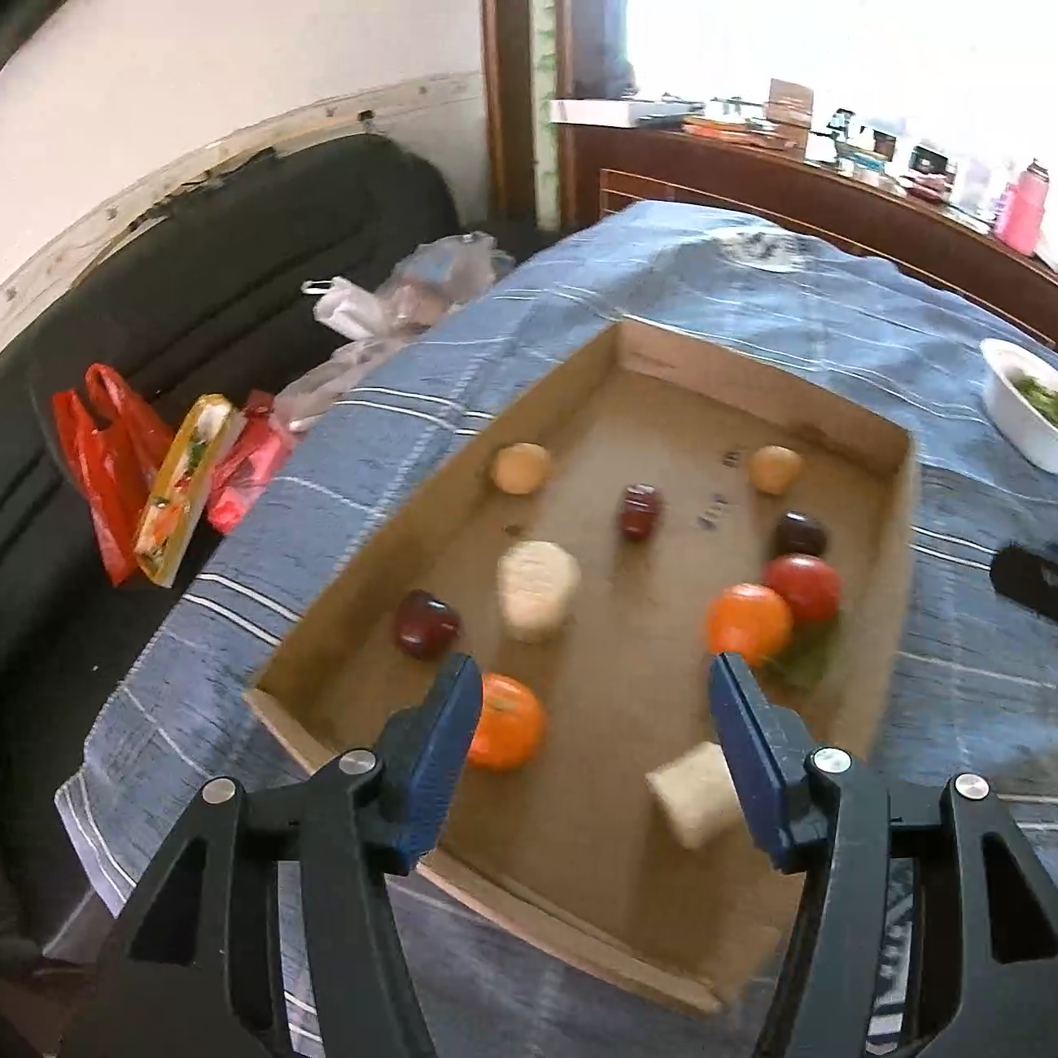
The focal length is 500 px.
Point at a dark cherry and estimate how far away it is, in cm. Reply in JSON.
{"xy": [426, 626], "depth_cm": 19.3}
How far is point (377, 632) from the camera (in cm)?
21.0
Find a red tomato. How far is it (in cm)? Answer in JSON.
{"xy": [806, 582], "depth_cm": 19.7}
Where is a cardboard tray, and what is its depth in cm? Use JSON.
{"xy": [561, 850], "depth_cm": 15.8}
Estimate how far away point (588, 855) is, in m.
0.16
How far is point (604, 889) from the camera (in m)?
0.15
